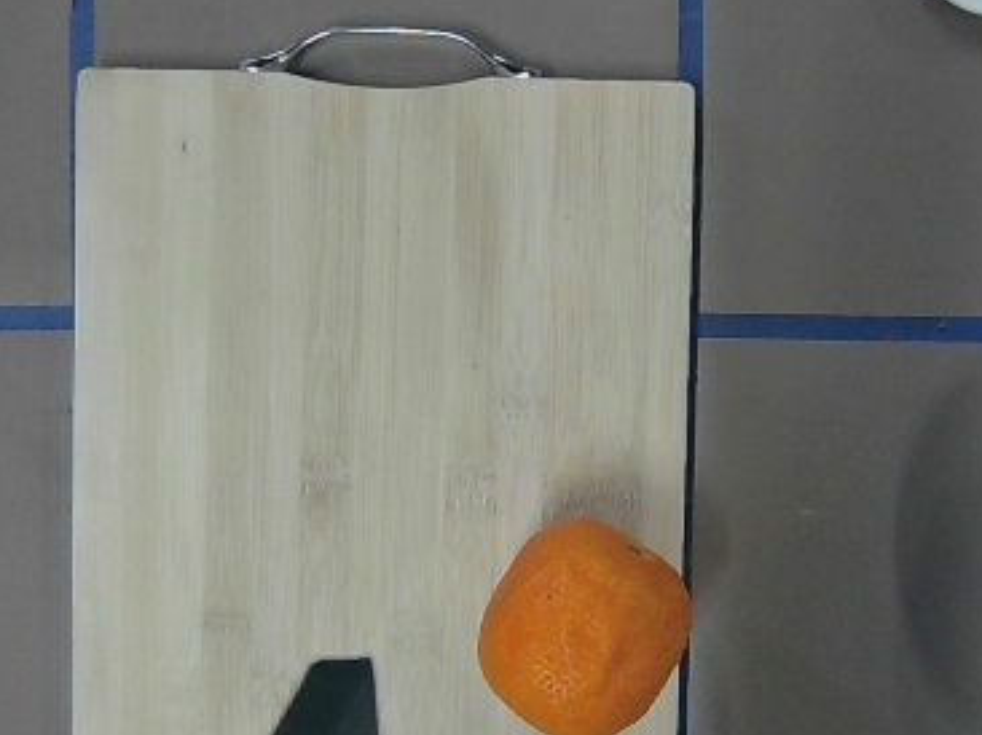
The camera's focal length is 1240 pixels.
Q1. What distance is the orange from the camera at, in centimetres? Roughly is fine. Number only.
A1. 43

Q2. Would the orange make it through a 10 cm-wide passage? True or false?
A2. true

